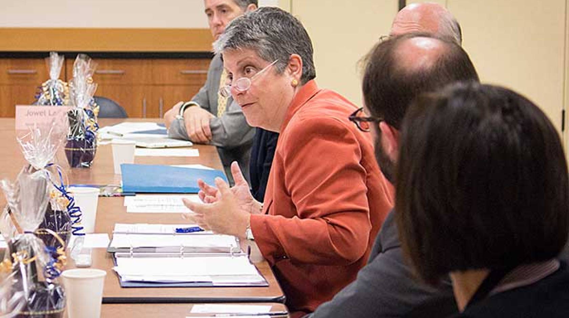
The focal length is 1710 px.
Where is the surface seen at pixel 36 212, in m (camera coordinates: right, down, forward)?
(-0.40, 0.09, 2.77)

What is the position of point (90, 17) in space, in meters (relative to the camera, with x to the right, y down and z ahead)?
(-1.63, -1.19, 14.37)

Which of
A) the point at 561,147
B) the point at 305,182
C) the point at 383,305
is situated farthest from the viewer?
the point at 305,182

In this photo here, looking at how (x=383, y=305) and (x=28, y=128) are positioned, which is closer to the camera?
(x=383, y=305)

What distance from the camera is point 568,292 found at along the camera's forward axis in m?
1.90

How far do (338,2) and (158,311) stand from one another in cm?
757

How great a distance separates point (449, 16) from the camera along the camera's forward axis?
19.0 feet

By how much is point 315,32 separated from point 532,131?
8.54 m

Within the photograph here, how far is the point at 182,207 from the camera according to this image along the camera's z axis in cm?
476

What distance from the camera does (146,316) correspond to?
289cm

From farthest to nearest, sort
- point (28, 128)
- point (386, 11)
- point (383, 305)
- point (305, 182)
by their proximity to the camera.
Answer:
point (386, 11), point (28, 128), point (305, 182), point (383, 305)

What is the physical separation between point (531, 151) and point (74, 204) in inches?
88.5

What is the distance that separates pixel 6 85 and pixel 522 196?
40.5 feet

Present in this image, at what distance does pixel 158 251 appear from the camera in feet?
12.2

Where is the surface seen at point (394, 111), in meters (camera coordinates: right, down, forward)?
(0.18, -0.08, 2.73)

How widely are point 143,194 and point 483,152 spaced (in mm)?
3402

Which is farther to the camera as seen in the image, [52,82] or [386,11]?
[386,11]

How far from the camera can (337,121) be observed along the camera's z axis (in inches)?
148

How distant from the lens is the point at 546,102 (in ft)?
34.4

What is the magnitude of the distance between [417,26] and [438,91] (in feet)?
12.0

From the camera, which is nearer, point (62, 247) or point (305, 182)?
point (62, 247)

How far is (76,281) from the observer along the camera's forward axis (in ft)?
8.91

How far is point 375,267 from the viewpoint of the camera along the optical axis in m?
2.65
